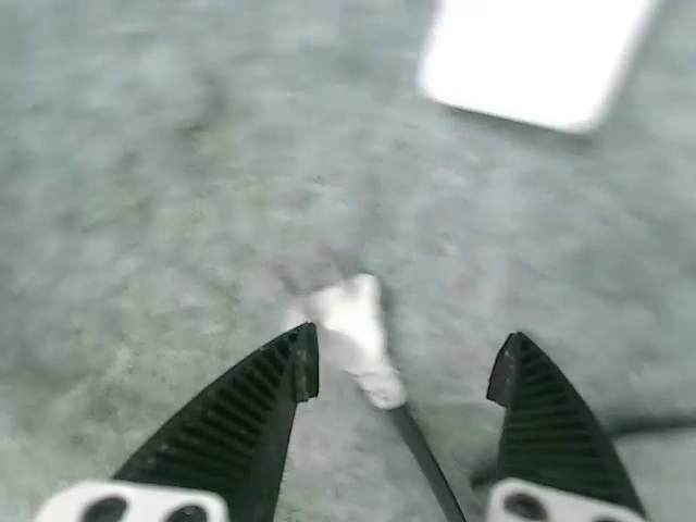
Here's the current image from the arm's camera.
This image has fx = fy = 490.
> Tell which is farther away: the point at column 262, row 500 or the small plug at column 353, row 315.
small plug at column 353, row 315
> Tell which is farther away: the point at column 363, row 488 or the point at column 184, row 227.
point at column 363, row 488
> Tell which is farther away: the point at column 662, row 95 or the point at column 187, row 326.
point at column 187, row 326
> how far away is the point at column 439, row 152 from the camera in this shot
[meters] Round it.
0.11
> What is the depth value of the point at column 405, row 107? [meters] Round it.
0.11
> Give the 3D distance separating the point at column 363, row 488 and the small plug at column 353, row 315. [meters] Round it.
0.07
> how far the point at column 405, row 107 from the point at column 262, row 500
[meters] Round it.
0.09
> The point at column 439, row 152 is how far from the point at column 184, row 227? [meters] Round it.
0.07
